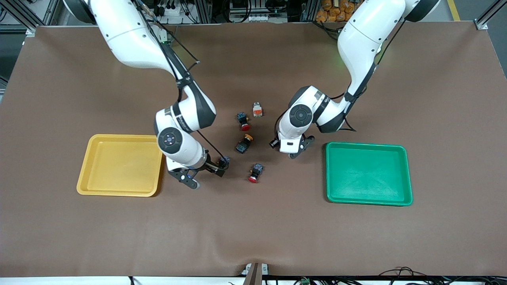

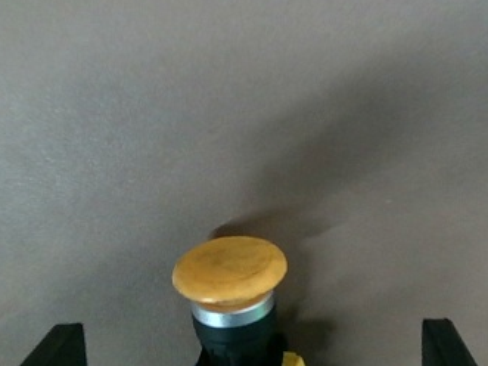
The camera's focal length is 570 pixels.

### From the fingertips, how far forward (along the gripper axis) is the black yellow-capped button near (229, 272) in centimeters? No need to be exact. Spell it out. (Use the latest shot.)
three centimetres

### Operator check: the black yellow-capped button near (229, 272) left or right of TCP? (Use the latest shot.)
left

